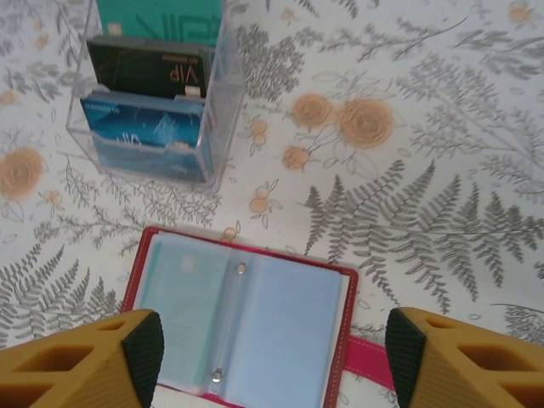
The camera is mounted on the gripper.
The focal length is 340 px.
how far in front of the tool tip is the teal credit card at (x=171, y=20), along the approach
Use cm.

18.5cm

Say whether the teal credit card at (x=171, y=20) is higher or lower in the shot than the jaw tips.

higher

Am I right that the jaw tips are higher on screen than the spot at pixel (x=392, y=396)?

yes

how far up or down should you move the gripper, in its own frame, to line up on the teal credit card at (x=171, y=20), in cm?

up by 8.3cm

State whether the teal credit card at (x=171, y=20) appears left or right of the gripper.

left

